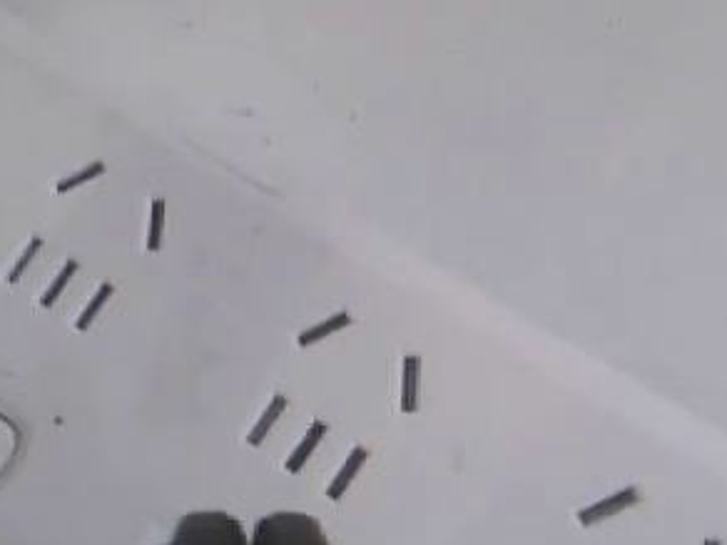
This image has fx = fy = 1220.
range to the surface at column 205, row 274: 16.4cm.
range to the surface at column 382, row 337: 15.9cm.
range to the surface at column 598, row 469: 15.0cm.
range to the surface at column 509, row 175: 19.4cm.
range to the surface at column 140, row 277: 16.4cm.
range to the surface at column 230, row 145: 19.9cm.
distance between the surface at column 382, row 337 and the surface at column 140, row 277: 3.4cm.
the surface at column 419, row 195 depth (from camera): 19.4cm.
